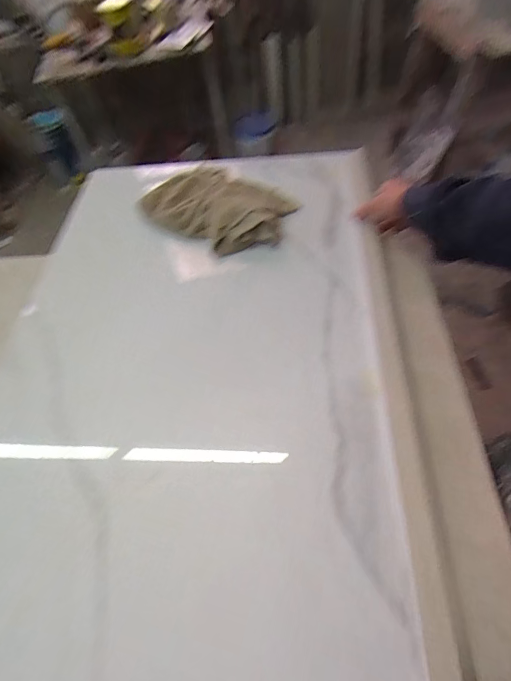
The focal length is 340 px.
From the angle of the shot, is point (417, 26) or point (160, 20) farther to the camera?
point (417, 26)

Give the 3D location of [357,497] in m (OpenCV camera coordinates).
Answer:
(0.123, 0.189, 0.411)

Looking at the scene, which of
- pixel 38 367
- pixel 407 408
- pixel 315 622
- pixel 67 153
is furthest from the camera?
pixel 67 153

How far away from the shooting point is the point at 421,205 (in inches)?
19.59

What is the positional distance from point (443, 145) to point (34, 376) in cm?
209.5

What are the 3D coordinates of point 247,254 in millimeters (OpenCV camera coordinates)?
(-14, -155, 619)

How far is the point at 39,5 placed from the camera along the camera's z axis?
1563mm

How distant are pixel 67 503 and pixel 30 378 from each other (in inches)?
8.70

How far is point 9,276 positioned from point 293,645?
74.2 cm

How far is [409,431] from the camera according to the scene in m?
0.44

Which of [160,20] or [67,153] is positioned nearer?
[160,20]

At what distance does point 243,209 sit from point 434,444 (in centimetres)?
49.0

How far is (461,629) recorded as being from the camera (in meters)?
0.34

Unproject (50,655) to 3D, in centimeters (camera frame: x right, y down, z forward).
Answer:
(-22.0, 33.9, 36.9)

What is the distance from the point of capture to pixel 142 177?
76.6 centimetres

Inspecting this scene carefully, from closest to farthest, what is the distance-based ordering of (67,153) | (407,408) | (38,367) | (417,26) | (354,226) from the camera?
(407,408)
(38,367)
(354,226)
(417,26)
(67,153)

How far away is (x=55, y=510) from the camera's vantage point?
43.6 centimetres

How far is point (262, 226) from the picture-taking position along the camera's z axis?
2.045ft

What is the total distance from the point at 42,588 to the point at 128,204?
2.102ft

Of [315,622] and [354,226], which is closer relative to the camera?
[315,622]

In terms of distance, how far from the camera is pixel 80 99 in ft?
5.91

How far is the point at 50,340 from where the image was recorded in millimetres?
590

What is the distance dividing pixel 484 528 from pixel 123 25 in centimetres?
191.1
